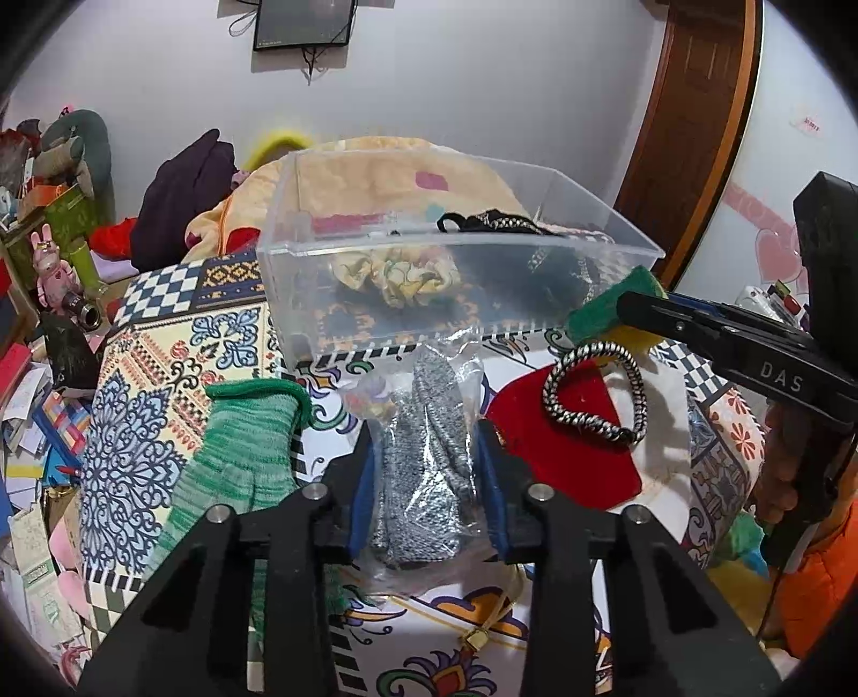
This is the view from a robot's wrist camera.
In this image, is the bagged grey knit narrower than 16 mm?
Nope.

